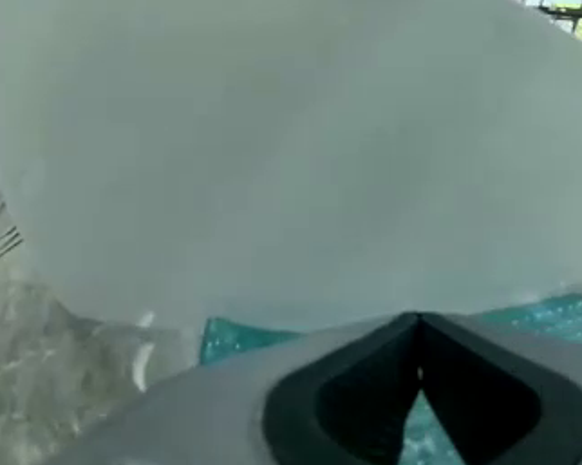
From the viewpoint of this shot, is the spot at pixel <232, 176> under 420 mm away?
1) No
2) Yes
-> 2) Yes
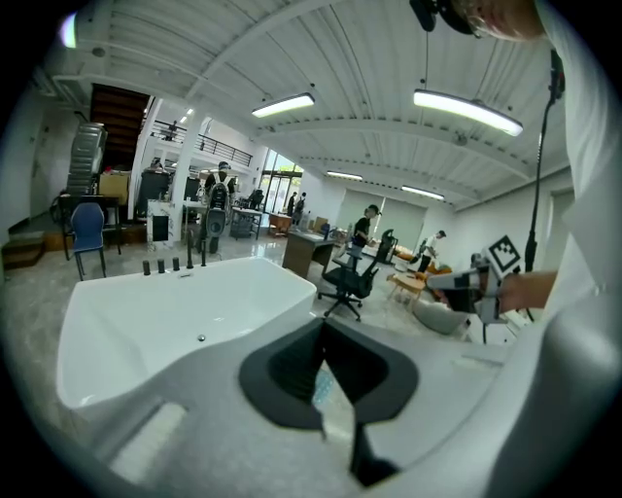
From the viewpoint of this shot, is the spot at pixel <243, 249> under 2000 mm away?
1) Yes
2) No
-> 2) No
